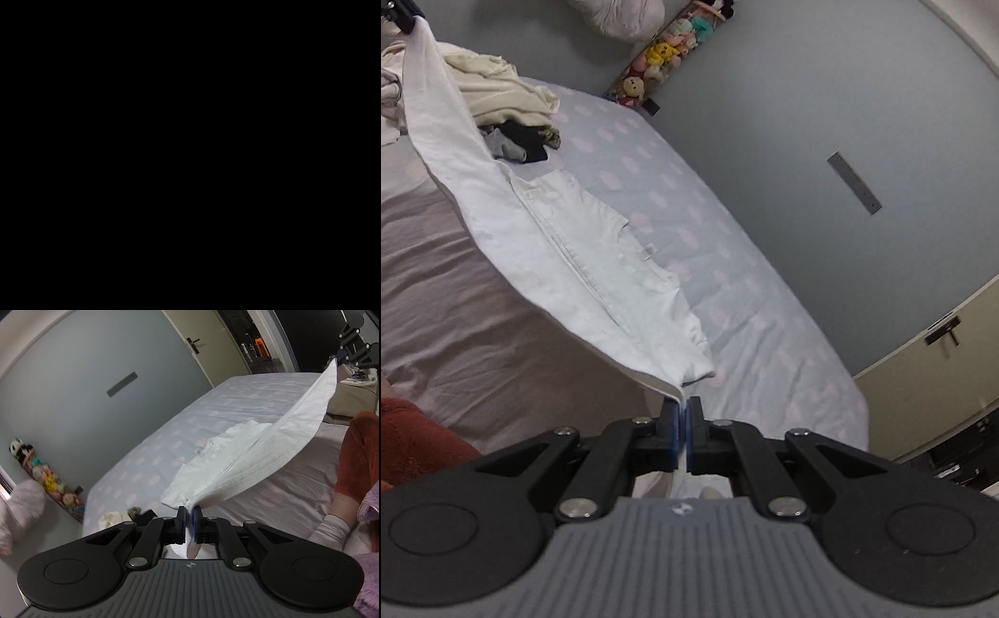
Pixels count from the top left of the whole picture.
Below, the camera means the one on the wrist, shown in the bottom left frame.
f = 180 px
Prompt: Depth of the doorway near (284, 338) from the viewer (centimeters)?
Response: 147.5

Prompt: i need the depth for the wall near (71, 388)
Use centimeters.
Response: 151.9

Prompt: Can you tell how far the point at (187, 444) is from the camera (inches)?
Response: 36.4

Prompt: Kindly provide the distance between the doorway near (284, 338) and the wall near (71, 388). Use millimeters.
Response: 2565

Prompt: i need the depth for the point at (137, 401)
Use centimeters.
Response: 193.6

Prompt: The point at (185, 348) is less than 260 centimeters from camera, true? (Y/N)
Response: Y

